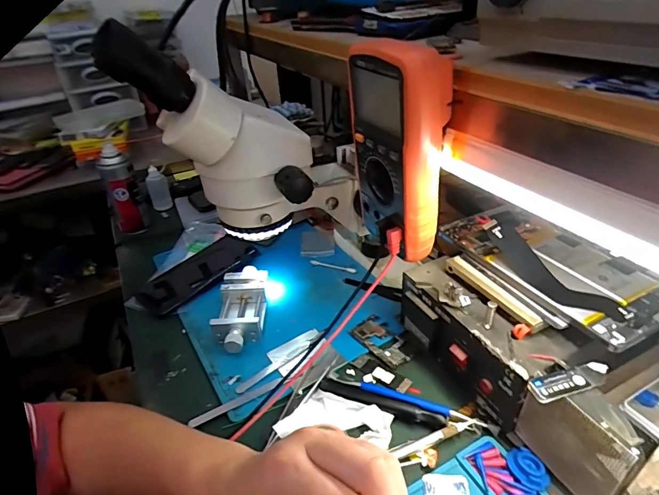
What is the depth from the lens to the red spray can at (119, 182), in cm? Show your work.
Opposite edges: (106, 143), (137, 232)
True span parallel to the image plane: about 15.5 cm
Span in the image = sqrt((137 - 106)^2 + (232 - 143)^2) = 94 px
Focal length: about 410 px
Depth = focal length * true span / span in the image = 410 * 15.5 / 94 = 67.6 cm
